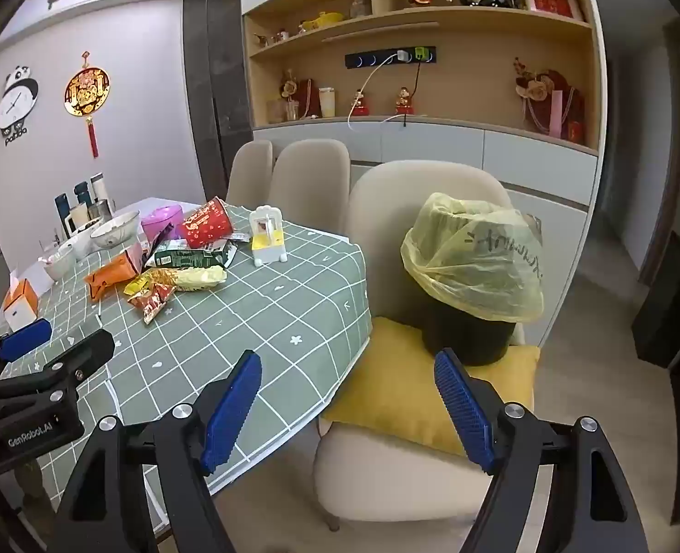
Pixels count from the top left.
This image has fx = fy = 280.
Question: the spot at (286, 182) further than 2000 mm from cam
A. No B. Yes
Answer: A

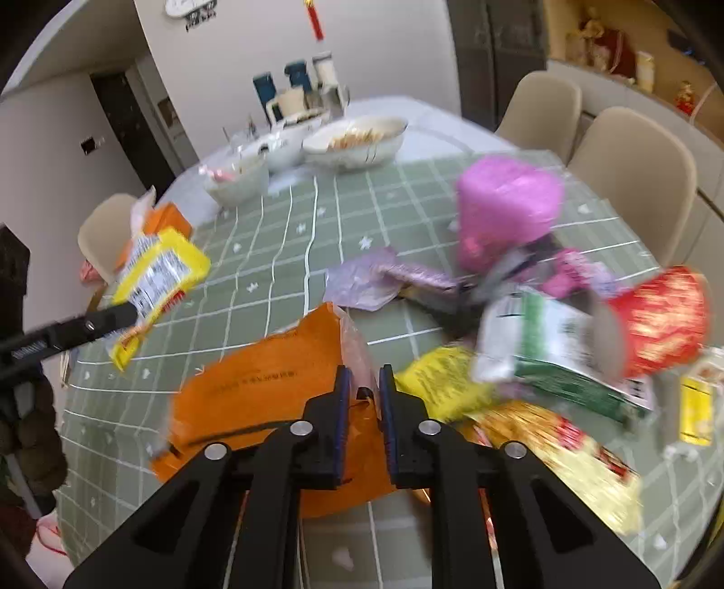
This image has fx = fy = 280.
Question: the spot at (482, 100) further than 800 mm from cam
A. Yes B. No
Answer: A

